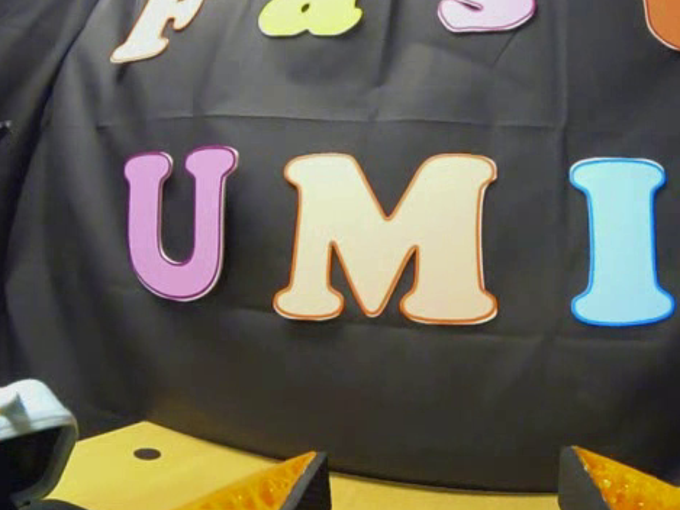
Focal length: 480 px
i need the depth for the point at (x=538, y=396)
about 631 mm
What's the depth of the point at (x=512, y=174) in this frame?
about 675 mm
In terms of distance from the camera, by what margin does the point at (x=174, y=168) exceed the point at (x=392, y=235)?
about 128 mm
